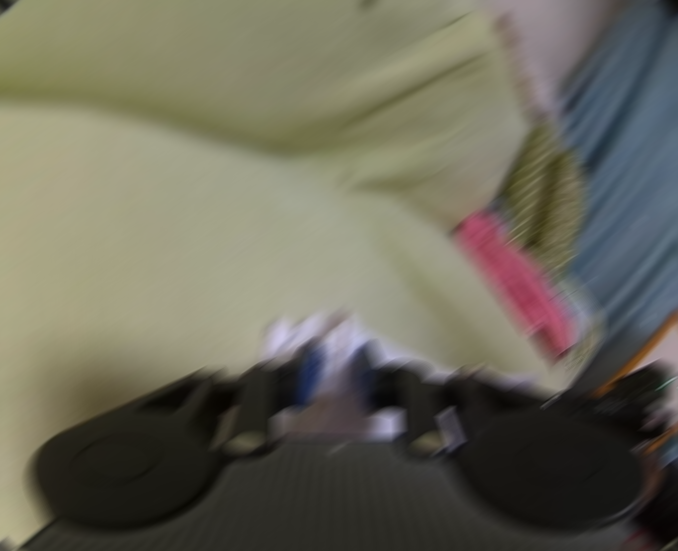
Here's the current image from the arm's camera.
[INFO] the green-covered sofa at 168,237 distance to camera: 0.227 m.
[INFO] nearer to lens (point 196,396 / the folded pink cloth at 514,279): Point 196,396.
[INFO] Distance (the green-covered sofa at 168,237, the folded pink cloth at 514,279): 0.752 m.
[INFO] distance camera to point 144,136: 0.301 m.
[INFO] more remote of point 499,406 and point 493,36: Point 493,36.
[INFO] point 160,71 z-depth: 0.286 m.
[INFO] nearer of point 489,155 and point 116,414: Point 116,414.
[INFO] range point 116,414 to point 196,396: 0.024 m.
